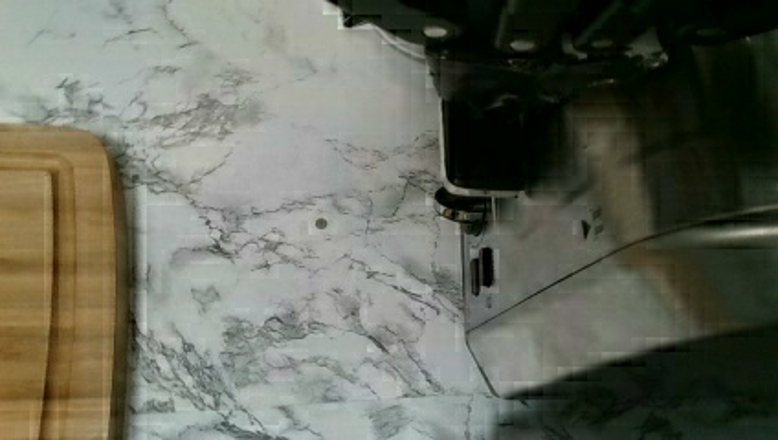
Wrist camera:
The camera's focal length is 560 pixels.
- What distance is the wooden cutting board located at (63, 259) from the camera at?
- Somewhere near 249 mm.
